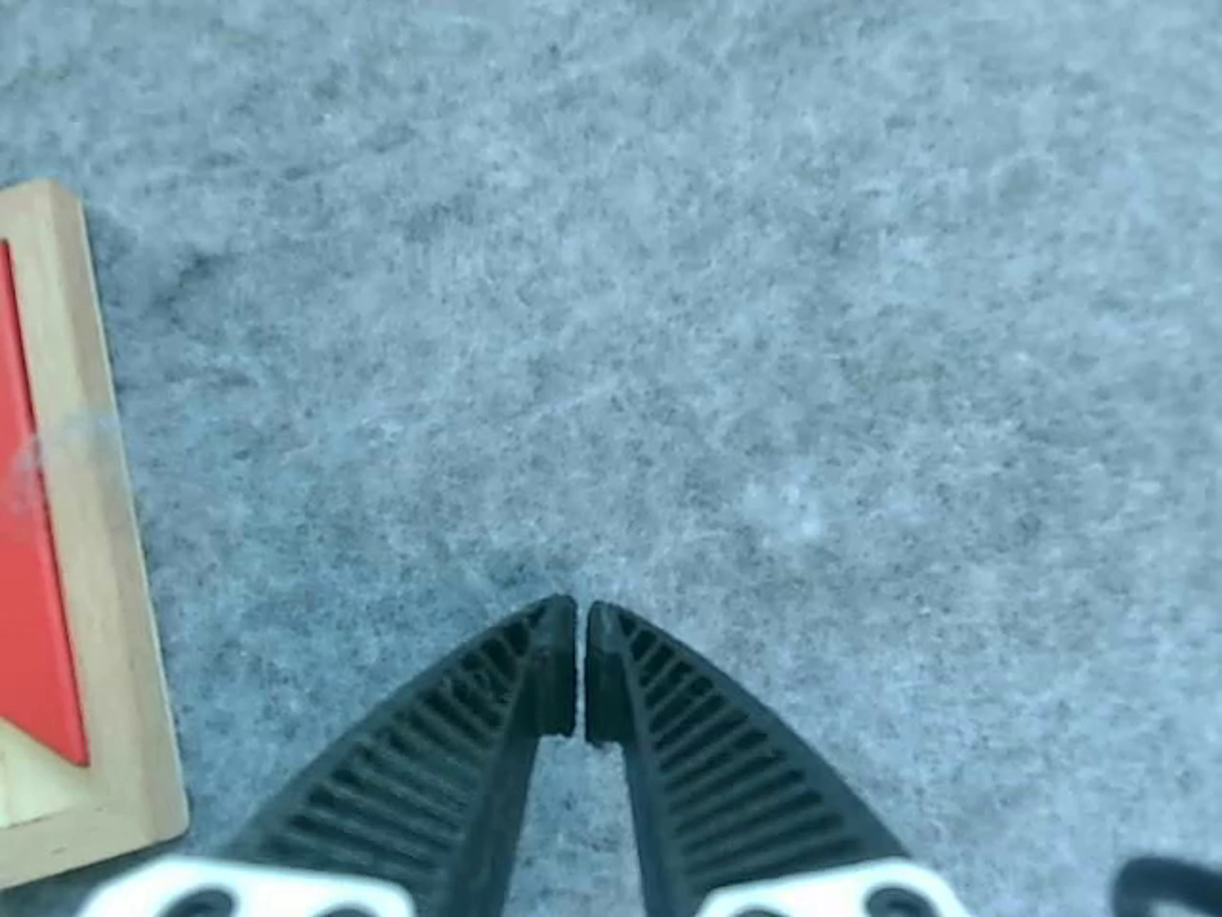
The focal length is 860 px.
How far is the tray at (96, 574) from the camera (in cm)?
15.1
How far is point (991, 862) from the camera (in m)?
0.126
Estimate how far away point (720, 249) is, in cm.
14.7
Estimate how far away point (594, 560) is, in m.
0.140
